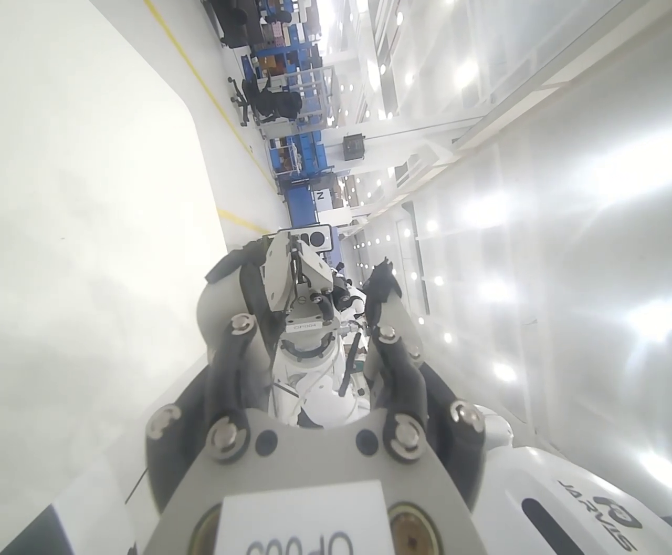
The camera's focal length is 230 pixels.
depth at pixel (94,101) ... 30 cm
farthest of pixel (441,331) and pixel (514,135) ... pixel (441,331)
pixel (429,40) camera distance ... 461 cm
